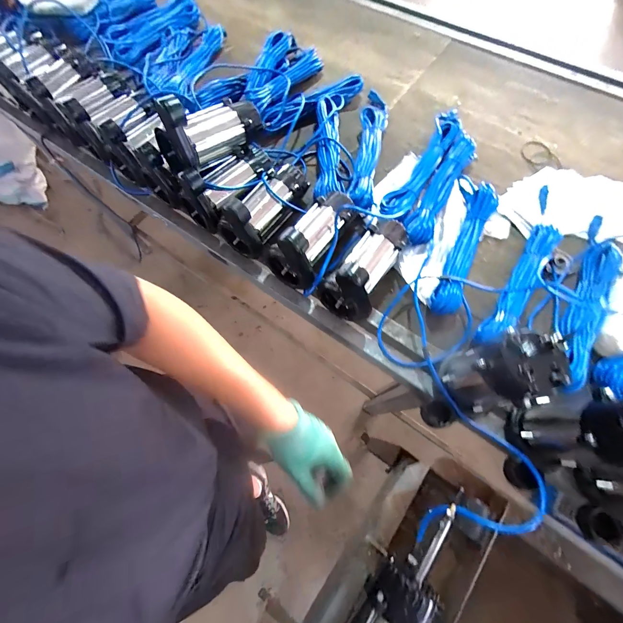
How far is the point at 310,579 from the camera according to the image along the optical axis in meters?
1.17

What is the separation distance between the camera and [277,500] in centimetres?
126.8

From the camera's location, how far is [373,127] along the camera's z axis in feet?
2.69

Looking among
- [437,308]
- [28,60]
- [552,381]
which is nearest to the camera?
[552,381]

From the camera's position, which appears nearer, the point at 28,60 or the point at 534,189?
the point at 534,189

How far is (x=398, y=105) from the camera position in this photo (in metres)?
0.92

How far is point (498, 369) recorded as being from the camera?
433 mm

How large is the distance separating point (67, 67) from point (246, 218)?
86.4 centimetres

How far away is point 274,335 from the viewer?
1.50 meters

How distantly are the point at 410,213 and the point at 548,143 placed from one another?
0.51m

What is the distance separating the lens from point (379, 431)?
1323 millimetres

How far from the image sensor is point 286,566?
1.20 m

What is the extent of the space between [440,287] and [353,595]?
0.59 metres

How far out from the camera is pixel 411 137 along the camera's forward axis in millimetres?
866

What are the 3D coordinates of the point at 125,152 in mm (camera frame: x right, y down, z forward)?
(-476, -408, 768)

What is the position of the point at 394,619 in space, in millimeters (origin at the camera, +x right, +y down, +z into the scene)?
(119, 439, 427)

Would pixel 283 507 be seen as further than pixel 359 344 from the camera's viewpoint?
Yes

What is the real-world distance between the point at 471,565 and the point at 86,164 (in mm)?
1384

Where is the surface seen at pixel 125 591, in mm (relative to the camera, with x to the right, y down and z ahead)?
(-137, 206, 220)

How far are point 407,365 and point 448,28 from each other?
3.920 feet

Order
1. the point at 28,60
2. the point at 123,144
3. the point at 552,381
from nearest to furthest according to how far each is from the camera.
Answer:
the point at 552,381 < the point at 123,144 < the point at 28,60

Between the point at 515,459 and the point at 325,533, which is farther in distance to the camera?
the point at 325,533

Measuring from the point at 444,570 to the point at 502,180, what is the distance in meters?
0.92
